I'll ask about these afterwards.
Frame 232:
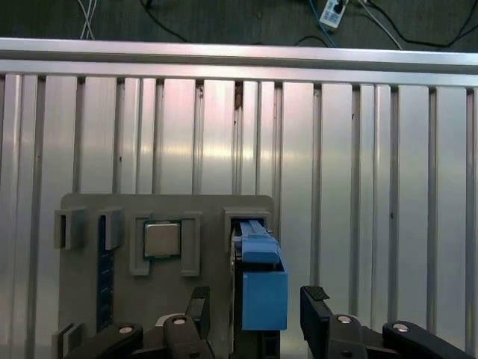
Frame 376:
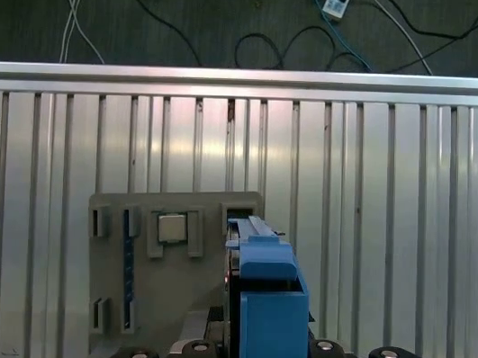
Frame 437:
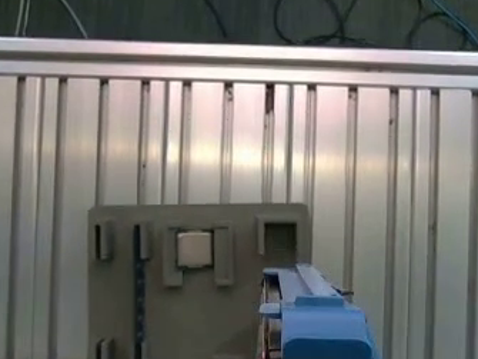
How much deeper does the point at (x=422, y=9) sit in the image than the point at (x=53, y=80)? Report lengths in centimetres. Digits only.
84.6
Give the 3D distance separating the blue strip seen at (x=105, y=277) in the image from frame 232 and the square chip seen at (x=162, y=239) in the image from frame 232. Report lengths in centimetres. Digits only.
6.1
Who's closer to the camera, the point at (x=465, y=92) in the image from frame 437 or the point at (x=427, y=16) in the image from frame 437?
point at (x=465, y=92) in the image from frame 437
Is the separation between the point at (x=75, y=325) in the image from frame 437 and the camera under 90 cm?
Yes
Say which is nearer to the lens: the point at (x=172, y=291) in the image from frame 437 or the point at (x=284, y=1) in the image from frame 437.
point at (x=172, y=291) in the image from frame 437
